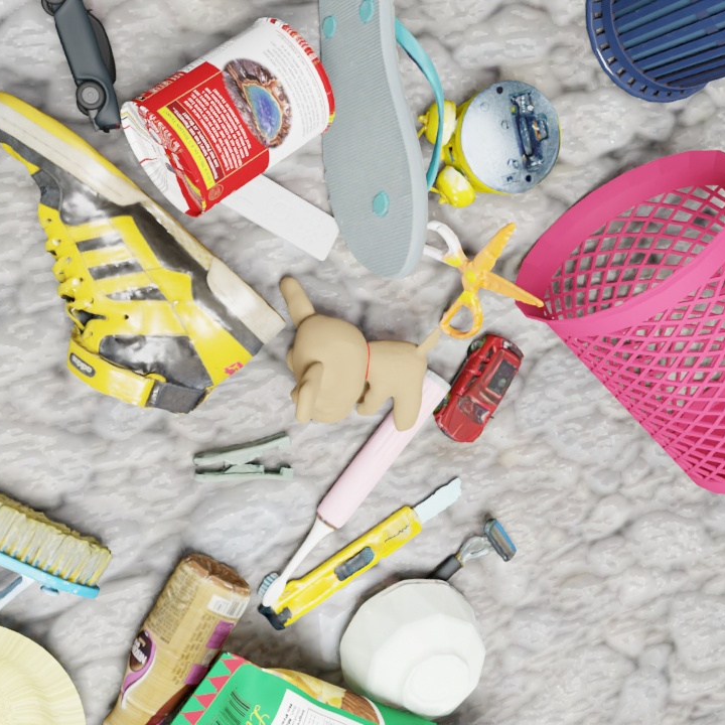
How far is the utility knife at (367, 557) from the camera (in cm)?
73.5
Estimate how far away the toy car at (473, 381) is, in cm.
73.7
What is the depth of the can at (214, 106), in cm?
62.3
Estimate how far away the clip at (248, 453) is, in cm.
69.4
